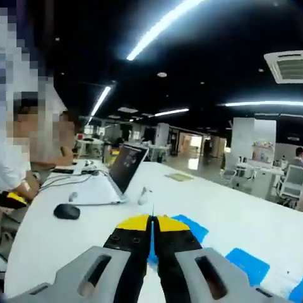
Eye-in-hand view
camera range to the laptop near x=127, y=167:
0.62 m
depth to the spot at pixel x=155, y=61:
2.29 m
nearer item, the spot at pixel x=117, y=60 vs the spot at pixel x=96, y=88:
the spot at pixel x=117, y=60
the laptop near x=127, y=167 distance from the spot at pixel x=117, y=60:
2.69 m
